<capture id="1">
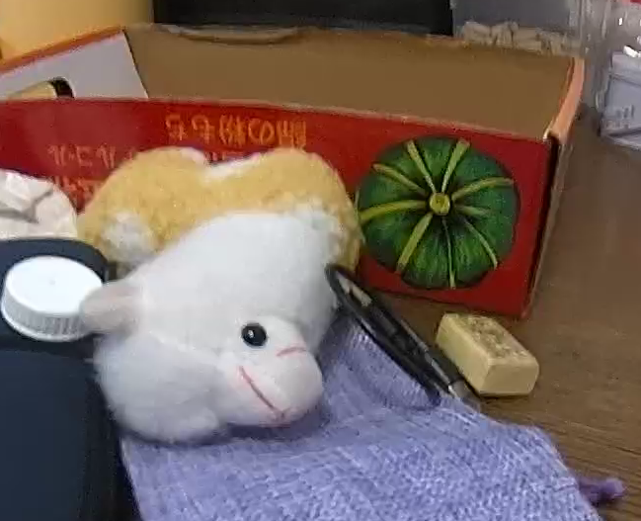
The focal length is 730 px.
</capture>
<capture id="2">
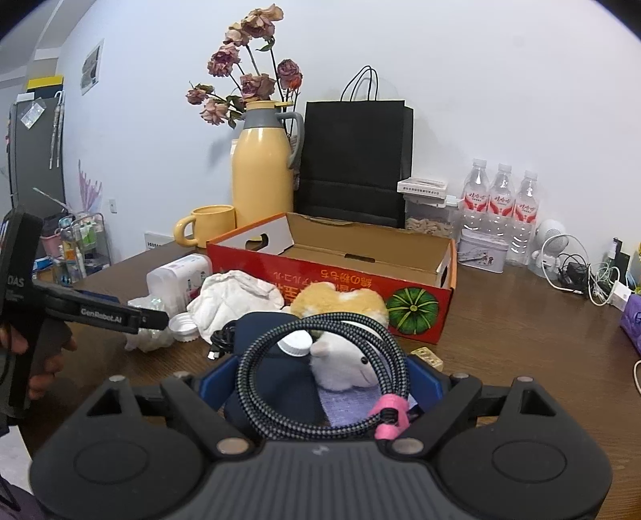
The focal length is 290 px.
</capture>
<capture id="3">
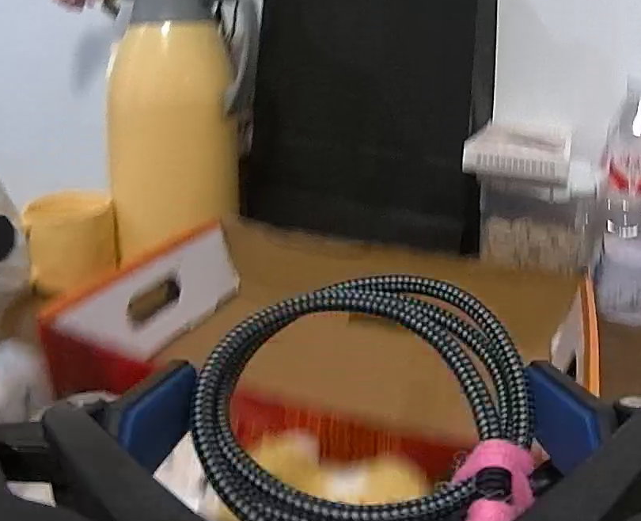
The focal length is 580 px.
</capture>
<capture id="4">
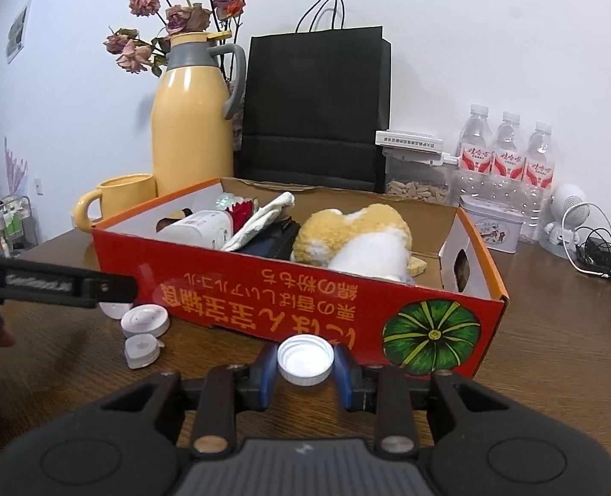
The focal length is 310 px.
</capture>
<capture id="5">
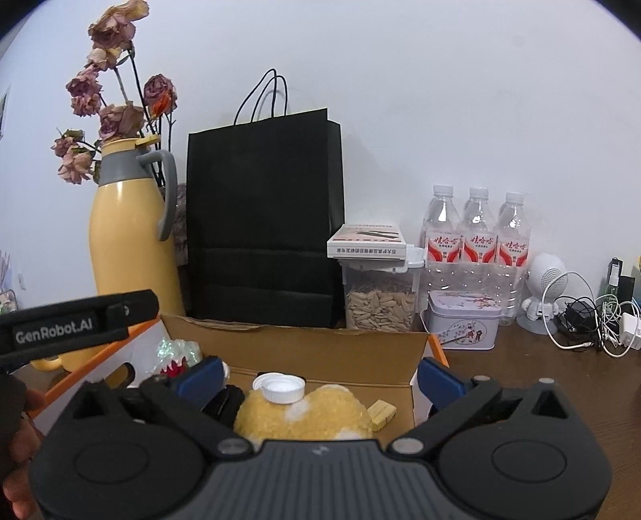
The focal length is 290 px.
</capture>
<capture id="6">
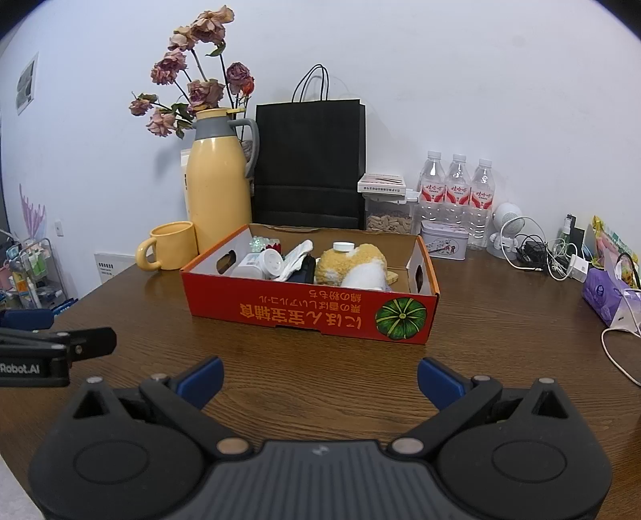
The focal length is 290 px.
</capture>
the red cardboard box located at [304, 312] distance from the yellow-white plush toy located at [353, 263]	9.7 cm.
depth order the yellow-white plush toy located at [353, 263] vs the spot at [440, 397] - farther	The yellow-white plush toy located at [353, 263].
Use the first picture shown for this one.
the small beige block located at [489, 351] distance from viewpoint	22.6 cm.
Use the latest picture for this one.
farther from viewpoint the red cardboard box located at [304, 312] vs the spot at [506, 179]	The spot at [506, 179].
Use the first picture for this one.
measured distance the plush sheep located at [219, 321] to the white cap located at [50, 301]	4.9 cm.
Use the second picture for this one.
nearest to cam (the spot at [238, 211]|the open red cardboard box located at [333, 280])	The open red cardboard box located at [333, 280].
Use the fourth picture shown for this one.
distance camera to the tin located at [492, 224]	42.7 cm.
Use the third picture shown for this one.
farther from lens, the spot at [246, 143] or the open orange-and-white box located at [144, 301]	The spot at [246, 143].
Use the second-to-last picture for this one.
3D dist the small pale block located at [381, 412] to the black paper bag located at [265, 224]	30.8 cm.
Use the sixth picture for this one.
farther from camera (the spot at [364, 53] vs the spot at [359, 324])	The spot at [364, 53].
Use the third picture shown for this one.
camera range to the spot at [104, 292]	40.5 cm.
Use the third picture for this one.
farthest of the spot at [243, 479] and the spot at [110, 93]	The spot at [110, 93].
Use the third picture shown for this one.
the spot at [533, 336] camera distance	46.0 cm.
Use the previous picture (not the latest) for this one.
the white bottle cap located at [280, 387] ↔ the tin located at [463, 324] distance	29.1 cm.
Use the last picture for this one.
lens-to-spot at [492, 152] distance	59.3 cm.
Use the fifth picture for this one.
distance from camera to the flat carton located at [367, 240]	36.7 cm.
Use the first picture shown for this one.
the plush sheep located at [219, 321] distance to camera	18.6 cm.
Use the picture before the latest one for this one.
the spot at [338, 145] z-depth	43.8 cm.
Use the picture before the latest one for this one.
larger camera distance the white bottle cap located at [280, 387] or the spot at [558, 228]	The spot at [558, 228].
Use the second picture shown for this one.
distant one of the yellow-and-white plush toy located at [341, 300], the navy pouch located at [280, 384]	The yellow-and-white plush toy.
